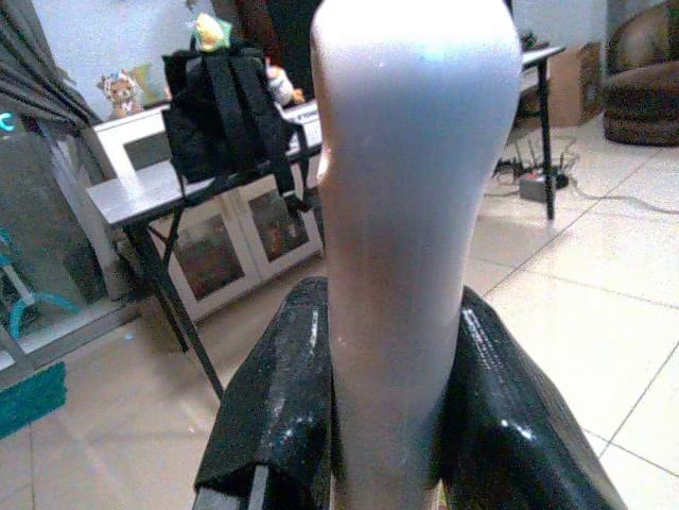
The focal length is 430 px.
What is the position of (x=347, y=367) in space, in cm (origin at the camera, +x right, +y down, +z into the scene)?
(0.1, 1.6, 6.1)

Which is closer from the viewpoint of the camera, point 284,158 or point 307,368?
point 307,368

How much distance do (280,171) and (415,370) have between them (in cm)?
89.2

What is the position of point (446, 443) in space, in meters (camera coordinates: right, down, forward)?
(0.017, 0.030, 0.068)

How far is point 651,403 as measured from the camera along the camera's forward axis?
0.91 m

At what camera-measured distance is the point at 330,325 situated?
0.201ft

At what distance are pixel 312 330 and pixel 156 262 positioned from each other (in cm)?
101.6

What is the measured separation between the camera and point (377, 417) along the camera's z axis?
0.06 metres

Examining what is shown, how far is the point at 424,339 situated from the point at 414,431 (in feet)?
0.05

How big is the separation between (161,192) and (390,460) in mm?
1037

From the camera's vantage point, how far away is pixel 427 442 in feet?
0.22

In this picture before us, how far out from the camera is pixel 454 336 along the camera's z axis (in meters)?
0.06

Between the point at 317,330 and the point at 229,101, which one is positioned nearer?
the point at 317,330

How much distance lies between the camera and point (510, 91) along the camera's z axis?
6.6 centimetres

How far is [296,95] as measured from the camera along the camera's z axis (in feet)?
3.54

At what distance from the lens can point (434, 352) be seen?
2.38 inches

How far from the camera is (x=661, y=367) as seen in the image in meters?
0.97

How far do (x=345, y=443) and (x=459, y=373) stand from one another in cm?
2.1

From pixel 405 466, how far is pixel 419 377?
17 millimetres

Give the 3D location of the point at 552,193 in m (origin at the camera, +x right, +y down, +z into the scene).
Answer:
(0.814, -0.235, 1.658)
